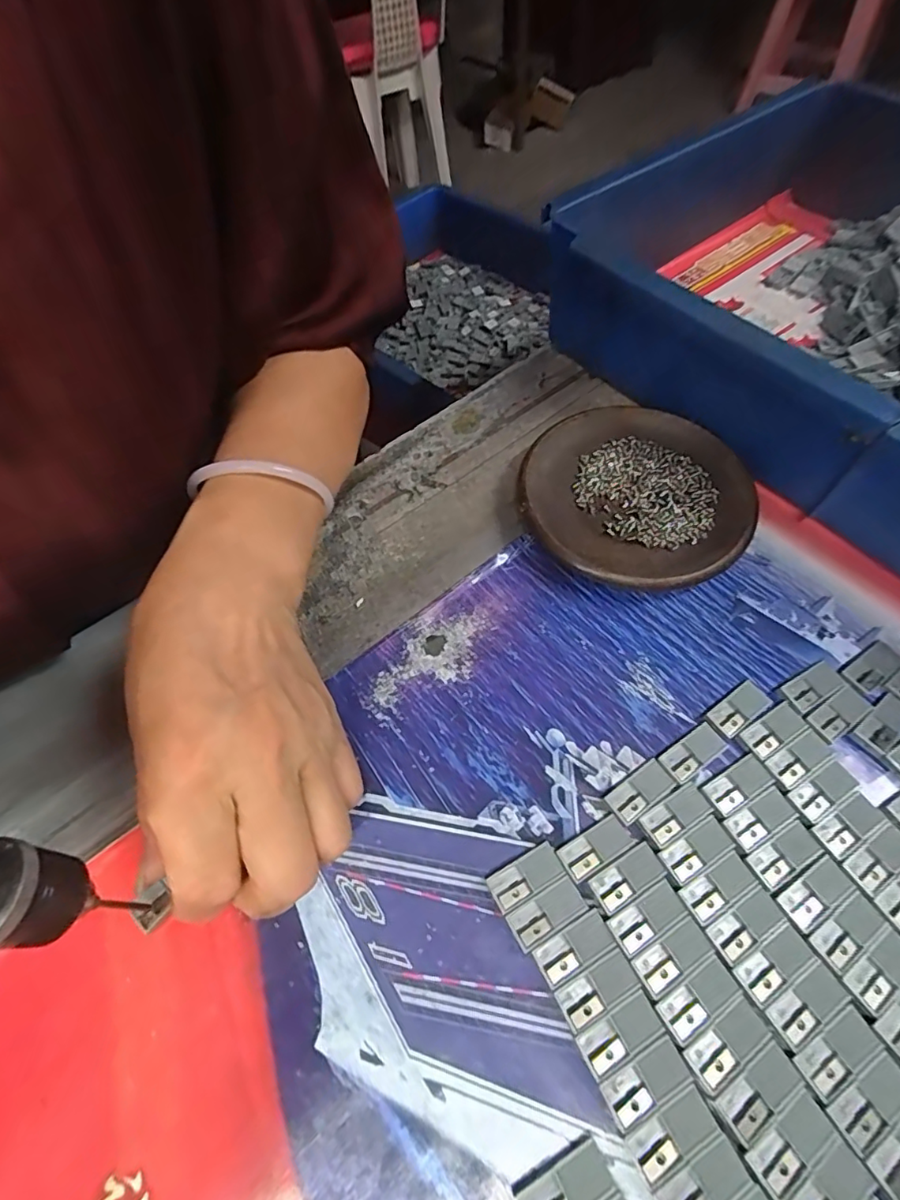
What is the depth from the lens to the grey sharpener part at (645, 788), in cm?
21.7
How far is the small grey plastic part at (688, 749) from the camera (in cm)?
22.4
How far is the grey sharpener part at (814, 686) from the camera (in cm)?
23.5
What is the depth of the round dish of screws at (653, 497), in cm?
28.5
